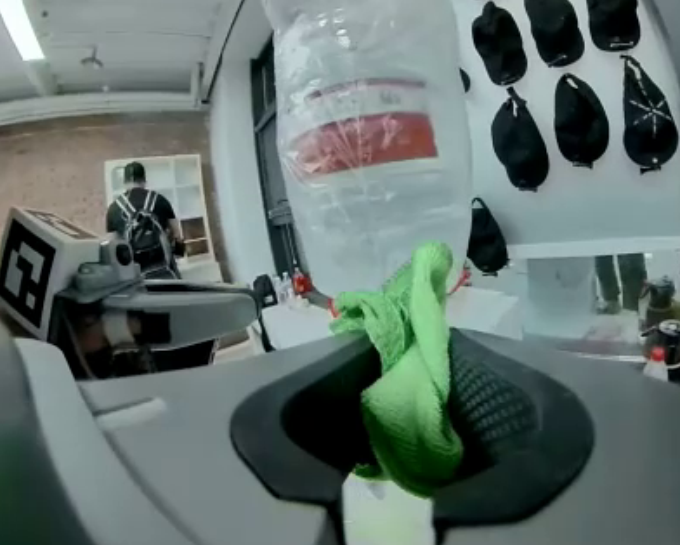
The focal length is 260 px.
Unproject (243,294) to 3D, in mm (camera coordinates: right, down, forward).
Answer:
(-72, 18, 206)

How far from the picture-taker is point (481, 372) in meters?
0.079

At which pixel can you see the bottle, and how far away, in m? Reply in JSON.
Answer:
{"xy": [368, 137], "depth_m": 0.242}

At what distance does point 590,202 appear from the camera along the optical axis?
0.455 metres

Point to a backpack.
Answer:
[134, 219]

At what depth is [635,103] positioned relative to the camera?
0.825 feet

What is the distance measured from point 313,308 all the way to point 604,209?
168.2 centimetres

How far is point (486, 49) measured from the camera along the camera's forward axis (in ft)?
1.565

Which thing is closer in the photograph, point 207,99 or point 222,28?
point 222,28

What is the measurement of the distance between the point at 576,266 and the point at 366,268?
0.742 meters

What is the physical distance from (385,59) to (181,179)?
11.064 ft

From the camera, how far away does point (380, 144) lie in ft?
0.797

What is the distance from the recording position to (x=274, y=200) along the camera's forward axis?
229.4cm

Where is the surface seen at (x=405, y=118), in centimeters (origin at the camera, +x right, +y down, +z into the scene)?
(6.3, -16.1, 23.8)

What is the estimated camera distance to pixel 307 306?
1.896 metres

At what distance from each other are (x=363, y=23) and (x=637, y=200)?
71.4cm

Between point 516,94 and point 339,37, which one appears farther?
point 516,94

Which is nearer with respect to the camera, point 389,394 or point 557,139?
point 389,394

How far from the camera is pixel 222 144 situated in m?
2.382
